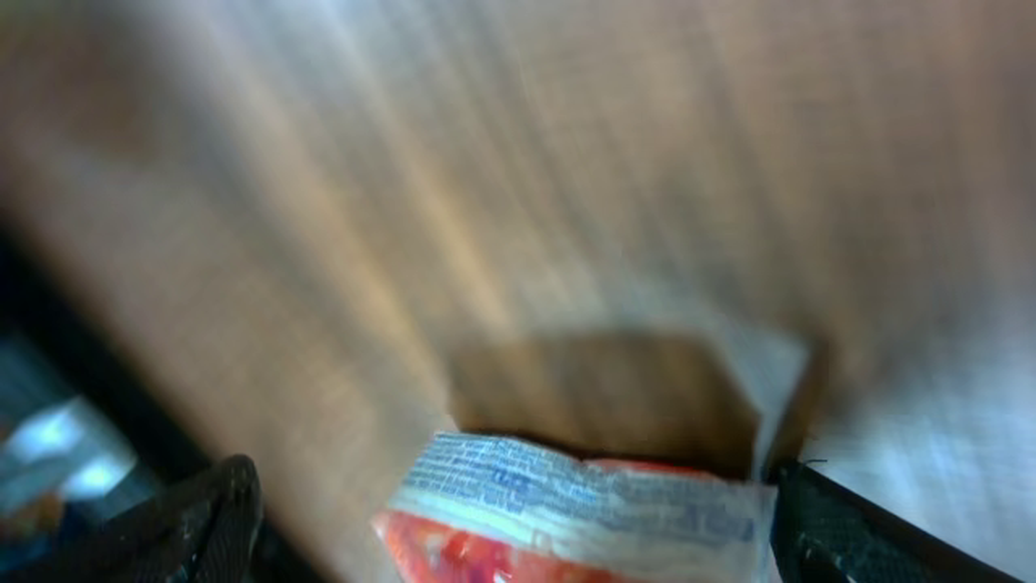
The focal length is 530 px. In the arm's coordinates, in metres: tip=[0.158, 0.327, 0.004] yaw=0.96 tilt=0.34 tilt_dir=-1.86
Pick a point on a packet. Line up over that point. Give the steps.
Packet: at (509, 512)
Where the gripper would land: (533, 433)
Error right in the picture ≈ -0.001 m
Error up in the picture ≈ -0.008 m
Picture right, in the arm's axes = (cos(yaw), sin(yaw)) = (cos(0.96), sin(0.96)) = (0.574, 0.819)
Picture up, in the arm's axes = (-sin(yaw), cos(yaw)) = (-0.819, 0.574)
Move = error right × picture right + error up × picture up = -0.001 × (0.574, 0.819) + (-0.008) × (-0.819, 0.574) = (0.006, -0.005) m
New position = tip + move = (0.158, 0.327) + (0.006, -0.005) = (0.164, 0.322) m
Distance to move = √(0.006² + (-0.005)²) = 0.008 m
Already lined up (within 0.02 m)? 0.008 < 0.02, so yes
